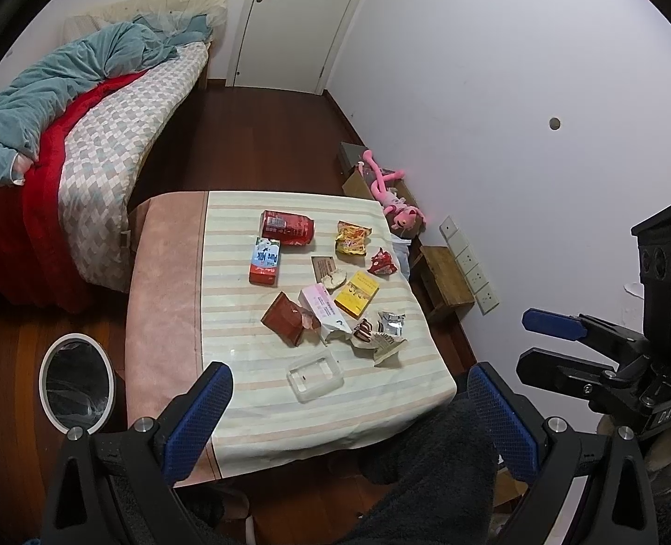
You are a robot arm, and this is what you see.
Report the depth value at the spot at (495, 113). No need to be exact.
Answer:
34 inches
Report the depth value at the spot at (415, 329). No need to be exact.
Answer:
23 inches
Report the depth value at the spot at (355, 340). No need to be exact.
Answer:
19 inches
Report the depth value at the spot at (246, 149). No need to be exact.
Answer:
60 inches
Report the depth value at the spot at (429, 243). No need to be exact.
Answer:
51 inches
Report the depth value at the spot at (391, 428). No need to be exact.
Answer:
18 inches
Please report the distance between the lens and the spot at (371, 189). No need to be exact.
Answer:
53 inches
From the spot at (429, 243), how far is the spot at (371, 189)? No need to be exact.
Answer:
15 inches
